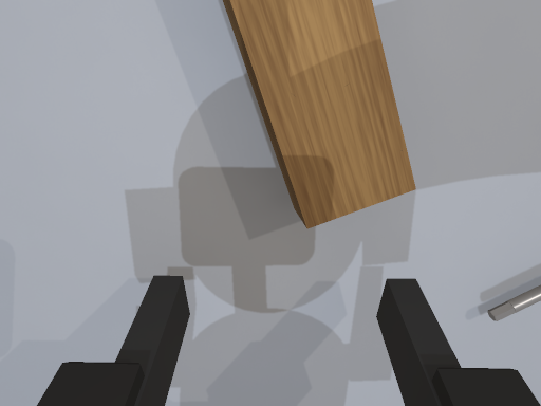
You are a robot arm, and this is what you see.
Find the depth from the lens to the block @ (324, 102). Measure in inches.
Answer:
4.1 inches.
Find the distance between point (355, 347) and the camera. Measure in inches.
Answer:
6.3 inches.
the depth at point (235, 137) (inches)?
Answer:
5.2 inches.
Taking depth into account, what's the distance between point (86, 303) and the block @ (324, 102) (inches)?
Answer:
5.2 inches.
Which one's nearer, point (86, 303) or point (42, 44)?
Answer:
Point (42, 44).
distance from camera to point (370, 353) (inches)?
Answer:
6.4 inches.
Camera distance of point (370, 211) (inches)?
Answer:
5.7 inches.
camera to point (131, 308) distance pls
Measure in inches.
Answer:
5.7 inches.
